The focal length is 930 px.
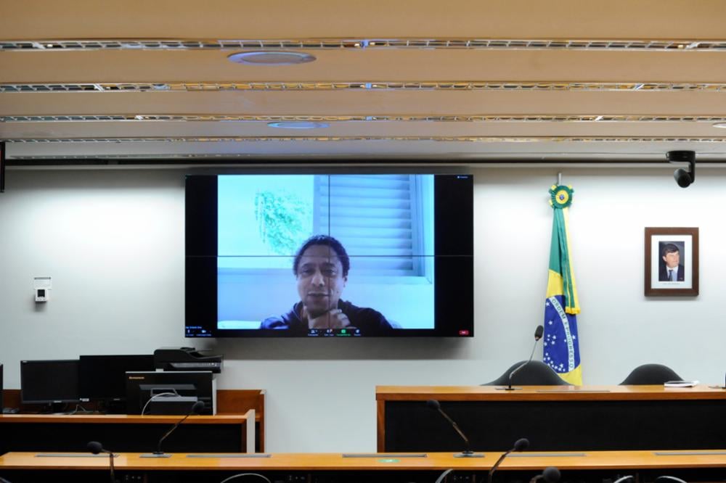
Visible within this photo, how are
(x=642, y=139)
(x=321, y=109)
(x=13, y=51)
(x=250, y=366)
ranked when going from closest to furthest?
(x=13, y=51) → (x=321, y=109) → (x=642, y=139) → (x=250, y=366)

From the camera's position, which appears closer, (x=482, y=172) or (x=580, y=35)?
(x=580, y=35)

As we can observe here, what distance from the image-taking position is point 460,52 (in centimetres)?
438

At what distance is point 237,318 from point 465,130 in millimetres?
2886

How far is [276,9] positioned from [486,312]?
5.43 meters

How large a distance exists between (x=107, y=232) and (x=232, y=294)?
55.2 inches

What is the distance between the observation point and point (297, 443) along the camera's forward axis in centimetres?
855

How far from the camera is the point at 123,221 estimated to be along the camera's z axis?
8.73m

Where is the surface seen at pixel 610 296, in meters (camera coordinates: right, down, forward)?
(2.33, 0.52, 8.76)

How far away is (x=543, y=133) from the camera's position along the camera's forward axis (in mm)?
6949

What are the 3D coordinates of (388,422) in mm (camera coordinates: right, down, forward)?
(171, 1201, 6168)

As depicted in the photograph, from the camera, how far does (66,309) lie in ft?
28.7

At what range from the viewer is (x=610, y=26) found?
3.92 metres

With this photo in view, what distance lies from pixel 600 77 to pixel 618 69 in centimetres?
19

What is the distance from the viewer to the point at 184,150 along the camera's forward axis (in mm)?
7785

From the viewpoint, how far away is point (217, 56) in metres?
4.45

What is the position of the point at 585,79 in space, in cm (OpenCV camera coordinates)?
(120, -87, 501)

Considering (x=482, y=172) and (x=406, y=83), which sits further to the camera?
(x=482, y=172)

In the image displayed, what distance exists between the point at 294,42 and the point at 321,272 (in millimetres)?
4376

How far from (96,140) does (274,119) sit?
1.78m

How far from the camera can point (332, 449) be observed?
28.1ft

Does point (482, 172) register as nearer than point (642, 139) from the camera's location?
No

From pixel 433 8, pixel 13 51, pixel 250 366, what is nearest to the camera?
pixel 433 8
